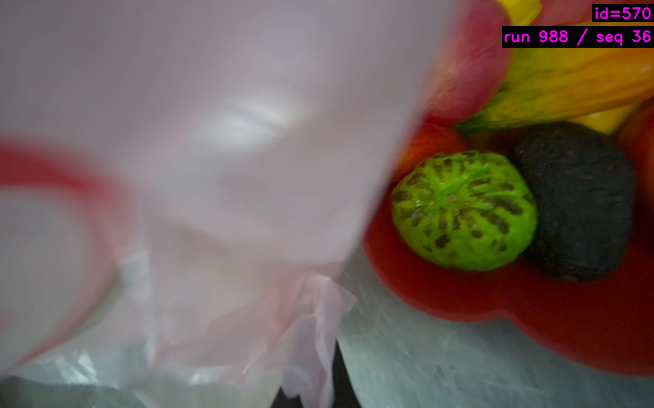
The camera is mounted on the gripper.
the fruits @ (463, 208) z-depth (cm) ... 11.5
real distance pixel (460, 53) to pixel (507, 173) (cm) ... 6.0
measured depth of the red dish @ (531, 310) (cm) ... 11.5
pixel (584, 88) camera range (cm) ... 11.6
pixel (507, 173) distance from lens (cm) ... 11.5
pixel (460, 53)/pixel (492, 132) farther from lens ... pixel (492, 132)
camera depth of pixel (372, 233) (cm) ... 14.9
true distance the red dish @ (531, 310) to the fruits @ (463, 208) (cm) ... 5.9
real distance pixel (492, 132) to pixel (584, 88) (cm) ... 5.0
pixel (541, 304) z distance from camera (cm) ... 11.8
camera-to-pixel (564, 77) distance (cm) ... 11.9
